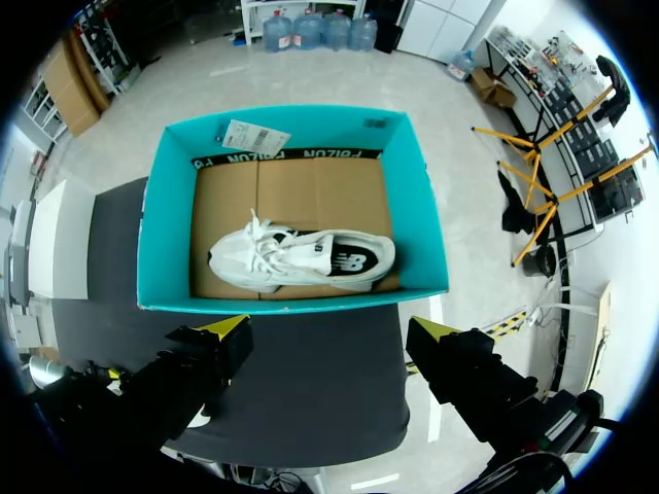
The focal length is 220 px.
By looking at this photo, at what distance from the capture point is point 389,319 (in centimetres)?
37.8

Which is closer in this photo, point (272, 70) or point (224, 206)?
point (224, 206)

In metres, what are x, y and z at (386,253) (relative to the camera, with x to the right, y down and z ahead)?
(0.074, 0.015, 0.285)

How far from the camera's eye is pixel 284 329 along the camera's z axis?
35.5 cm

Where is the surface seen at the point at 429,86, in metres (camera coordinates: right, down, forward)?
(1.003, -1.585, 1.634)

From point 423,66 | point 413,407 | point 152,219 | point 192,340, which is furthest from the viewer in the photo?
point 423,66

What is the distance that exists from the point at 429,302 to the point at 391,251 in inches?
43.99

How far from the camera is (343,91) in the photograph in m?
1.47

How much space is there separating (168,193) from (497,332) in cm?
192.4

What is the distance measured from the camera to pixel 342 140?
367mm

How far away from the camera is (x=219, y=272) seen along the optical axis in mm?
309

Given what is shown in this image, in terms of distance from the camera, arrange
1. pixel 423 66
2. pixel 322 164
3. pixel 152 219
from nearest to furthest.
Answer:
pixel 152 219, pixel 322 164, pixel 423 66

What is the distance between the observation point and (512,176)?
1.51 meters

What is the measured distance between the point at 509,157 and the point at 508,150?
0.11m

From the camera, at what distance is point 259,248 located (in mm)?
292

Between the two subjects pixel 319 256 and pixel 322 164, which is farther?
pixel 322 164

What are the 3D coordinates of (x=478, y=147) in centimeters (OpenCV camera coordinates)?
(133.9, -86.7, 152.0)

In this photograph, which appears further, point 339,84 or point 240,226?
point 339,84

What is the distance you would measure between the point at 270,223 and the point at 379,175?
0.779 ft

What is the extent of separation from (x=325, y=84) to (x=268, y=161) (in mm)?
1567

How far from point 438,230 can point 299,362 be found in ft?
1.03

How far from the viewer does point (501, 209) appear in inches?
55.34

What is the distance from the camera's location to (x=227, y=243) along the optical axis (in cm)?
31.3
